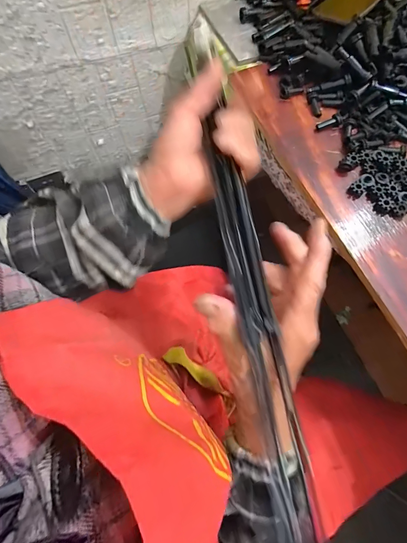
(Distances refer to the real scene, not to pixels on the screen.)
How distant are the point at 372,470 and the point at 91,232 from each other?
50.3 cm

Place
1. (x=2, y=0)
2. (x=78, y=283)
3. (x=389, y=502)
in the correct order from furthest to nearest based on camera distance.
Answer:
(x=389, y=502), (x=2, y=0), (x=78, y=283)

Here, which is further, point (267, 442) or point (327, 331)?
point (327, 331)

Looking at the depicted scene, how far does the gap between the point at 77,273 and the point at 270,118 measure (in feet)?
1.103

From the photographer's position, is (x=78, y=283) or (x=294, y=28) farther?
(x=294, y=28)

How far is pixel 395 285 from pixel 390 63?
324mm

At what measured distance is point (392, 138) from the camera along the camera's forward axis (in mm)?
380

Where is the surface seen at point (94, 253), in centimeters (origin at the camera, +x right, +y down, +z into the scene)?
(-9.3, -2.2, 28.3)

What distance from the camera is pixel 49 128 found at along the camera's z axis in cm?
70.7

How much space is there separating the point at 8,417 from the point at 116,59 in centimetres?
66.4

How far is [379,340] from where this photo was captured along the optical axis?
3.434ft

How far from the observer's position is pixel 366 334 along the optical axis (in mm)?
1066

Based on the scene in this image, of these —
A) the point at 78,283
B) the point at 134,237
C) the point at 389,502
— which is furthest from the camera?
the point at 389,502

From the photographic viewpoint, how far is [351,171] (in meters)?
0.380

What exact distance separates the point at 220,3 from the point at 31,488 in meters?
0.751

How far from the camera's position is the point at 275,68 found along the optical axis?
44.4cm

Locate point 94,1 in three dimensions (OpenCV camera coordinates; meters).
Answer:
(-0.194, -0.484, 0.484)

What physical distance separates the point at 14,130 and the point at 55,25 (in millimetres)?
266

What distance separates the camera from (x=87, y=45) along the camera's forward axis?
54.8cm

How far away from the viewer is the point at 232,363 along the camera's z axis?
0.778 ft

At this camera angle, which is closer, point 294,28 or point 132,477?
point 132,477

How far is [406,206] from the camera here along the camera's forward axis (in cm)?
35.4

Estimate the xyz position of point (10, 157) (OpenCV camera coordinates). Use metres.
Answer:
(-0.458, -0.287, 0.754)
